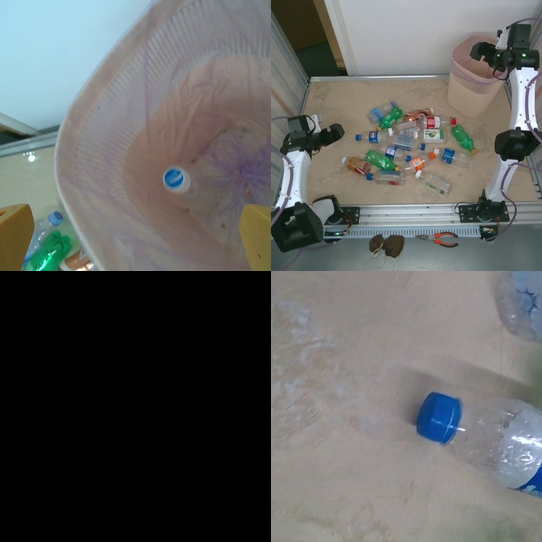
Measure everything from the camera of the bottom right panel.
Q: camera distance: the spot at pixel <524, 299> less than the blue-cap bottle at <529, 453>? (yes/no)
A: No
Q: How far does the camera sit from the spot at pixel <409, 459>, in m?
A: 0.265 m
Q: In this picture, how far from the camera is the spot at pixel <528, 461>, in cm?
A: 24.3 cm
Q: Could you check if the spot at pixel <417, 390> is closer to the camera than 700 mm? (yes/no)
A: Yes
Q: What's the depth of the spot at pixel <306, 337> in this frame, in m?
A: 0.245 m
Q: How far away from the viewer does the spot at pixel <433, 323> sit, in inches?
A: 11.2 in
